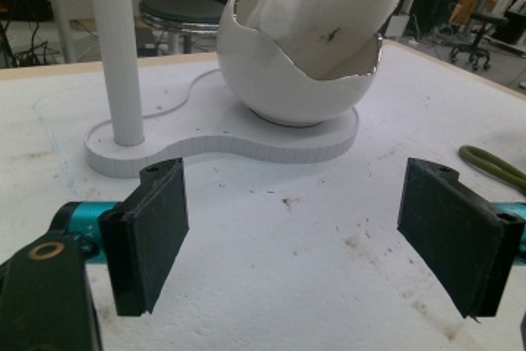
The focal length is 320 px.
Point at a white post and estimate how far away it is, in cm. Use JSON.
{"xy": [124, 127], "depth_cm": 21.6}
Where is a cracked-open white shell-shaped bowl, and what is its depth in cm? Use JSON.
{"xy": [294, 100], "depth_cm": 23.4}
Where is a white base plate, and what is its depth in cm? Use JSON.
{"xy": [212, 126], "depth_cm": 25.9}
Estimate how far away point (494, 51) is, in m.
3.489
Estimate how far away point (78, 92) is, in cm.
29.1
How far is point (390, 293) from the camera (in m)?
0.179
